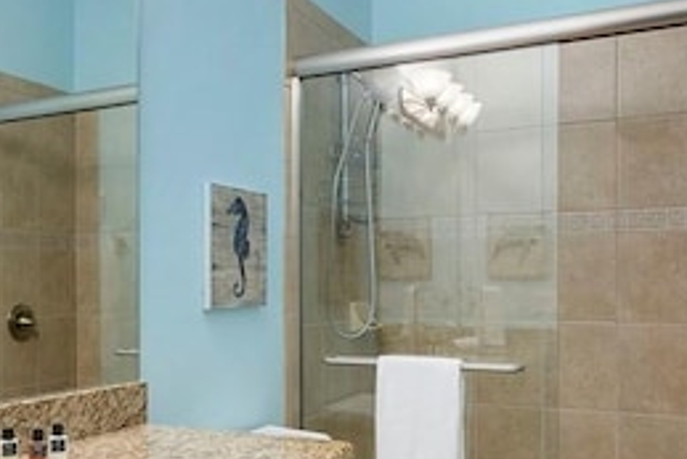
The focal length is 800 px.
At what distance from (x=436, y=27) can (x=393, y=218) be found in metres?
0.98

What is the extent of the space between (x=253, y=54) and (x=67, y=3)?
77cm

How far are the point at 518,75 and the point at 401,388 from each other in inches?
38.1

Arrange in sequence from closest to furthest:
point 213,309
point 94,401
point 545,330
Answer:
point 94,401, point 213,309, point 545,330

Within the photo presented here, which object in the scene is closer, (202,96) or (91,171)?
(91,171)

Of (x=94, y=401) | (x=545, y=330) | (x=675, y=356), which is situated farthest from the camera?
(x=675, y=356)

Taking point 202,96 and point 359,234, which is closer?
point 202,96

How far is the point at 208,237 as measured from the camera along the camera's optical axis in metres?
2.03

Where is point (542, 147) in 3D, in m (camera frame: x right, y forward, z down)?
(0.56, 2.48, -0.23)

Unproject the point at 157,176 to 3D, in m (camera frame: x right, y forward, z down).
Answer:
(-0.45, 1.88, -0.13)

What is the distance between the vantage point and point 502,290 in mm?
2452

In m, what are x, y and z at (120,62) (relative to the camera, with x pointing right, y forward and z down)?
(-0.50, 1.76, -0.37)

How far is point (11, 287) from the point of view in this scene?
147cm

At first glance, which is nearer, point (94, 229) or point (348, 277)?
point (94, 229)

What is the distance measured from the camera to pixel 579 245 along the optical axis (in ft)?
9.86

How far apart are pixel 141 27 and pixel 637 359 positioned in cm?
204

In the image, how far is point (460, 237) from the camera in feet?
8.24

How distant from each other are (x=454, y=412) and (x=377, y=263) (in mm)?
584

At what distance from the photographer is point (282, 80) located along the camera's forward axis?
8.34 feet

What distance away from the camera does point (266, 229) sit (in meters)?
2.37

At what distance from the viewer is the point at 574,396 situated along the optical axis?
2980mm

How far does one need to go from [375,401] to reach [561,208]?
1076 millimetres

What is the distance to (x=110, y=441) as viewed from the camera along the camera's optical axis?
1.57 metres
